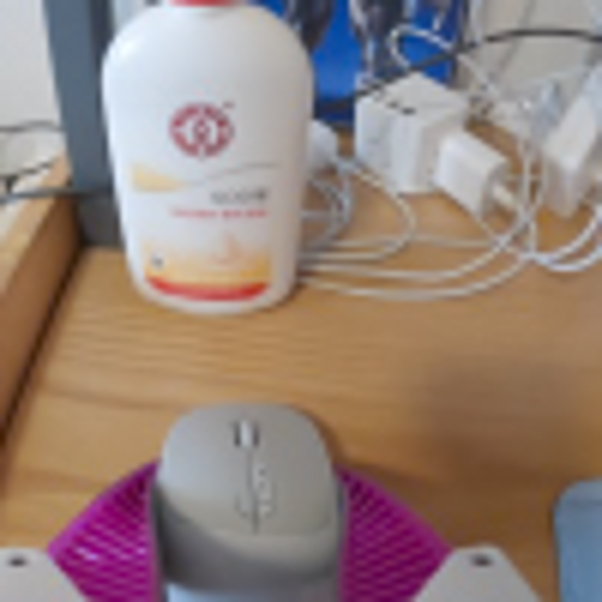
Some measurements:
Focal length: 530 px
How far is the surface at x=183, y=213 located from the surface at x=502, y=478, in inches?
7.9 in or so.
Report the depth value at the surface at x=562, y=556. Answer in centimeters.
Depth: 20.5 cm.
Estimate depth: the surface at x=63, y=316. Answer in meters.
The camera is 0.282 m from the surface at x=63, y=316.
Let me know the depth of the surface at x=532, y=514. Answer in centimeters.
Roughly 22.4 cm from the viewpoint.
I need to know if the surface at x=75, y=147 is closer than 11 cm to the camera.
No.
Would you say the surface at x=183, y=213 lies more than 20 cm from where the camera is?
Yes.
